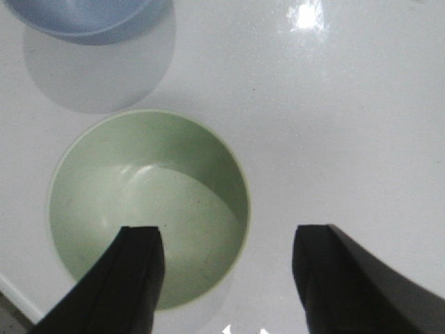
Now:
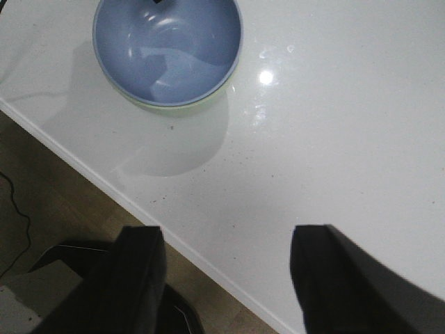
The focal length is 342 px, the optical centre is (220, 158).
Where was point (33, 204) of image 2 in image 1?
hidden
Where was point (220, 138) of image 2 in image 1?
[220, 304]
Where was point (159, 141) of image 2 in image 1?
hidden
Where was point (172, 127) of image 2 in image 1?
hidden
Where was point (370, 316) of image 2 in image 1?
on the gripper
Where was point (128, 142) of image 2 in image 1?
hidden
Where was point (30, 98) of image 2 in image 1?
out of view
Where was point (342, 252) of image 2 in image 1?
on the gripper
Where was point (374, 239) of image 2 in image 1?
out of view
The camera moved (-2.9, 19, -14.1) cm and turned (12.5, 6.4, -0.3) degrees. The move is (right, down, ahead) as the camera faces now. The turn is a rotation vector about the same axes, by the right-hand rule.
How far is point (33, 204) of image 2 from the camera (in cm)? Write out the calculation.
In image 1: hidden, so can't triangulate
Depth: about 106.0 cm
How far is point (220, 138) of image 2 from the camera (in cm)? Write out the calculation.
In image 1: (220, 304)
Lens distortion: small
Corrected for the turn = (220, 304) rotated by (-12.5, -6.4, 0.3) degrees = (178, 404)
Disparity in y = 404 - 138 = 266 px
Pixels from centre = 404 - 158 = 246 px
Depth = (focal length * move down - pixels from centre * move ahead) / disparity = (342 * 19 - 246 * (-14.1)) / 266 = (6498 - (-3468.6)) / 266 = 9966.6 / 266 = 37.5 cm
